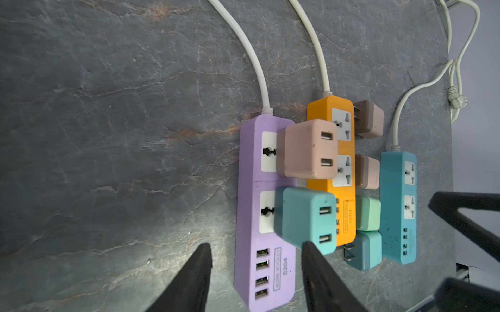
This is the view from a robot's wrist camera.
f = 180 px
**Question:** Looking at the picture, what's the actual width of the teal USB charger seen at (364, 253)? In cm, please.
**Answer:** 4.9

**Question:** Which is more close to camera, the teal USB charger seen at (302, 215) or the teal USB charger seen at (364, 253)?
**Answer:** teal USB charger seen at (302, 215)

